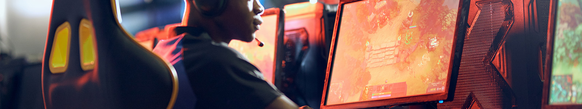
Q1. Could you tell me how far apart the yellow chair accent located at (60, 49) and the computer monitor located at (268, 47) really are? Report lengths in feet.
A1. 2.9ft

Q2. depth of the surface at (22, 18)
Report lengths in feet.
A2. 6.3ft

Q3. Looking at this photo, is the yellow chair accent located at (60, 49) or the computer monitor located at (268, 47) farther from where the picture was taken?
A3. The computer monitor

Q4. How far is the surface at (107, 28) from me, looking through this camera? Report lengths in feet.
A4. 5.4ft

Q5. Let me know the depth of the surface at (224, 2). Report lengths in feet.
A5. 6.3ft

